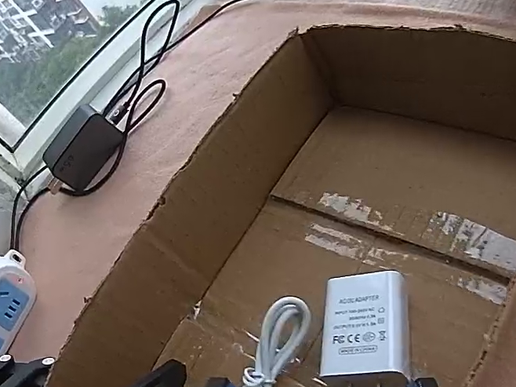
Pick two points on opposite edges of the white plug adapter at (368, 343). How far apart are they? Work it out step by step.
Physical size ~ 3.7 cm
Opposite edges: (321, 345), (408, 343)
Size in the image = sqrt((408 - 321)**2 + (345 - 343)**2) = 87 px
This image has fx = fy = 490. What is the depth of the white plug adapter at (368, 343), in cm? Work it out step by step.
Distance from the camera = focal length * physical size / size in the image = 490 * 3.7 / 87 = 20.8 cm
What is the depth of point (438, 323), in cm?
21.3
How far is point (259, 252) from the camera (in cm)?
27.2
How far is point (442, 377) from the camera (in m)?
0.20
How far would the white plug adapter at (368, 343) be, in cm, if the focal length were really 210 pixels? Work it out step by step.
Distance from the camera = focal length * physical size / size in the image = 210 * 3.7 / 87 = 8.9 cm
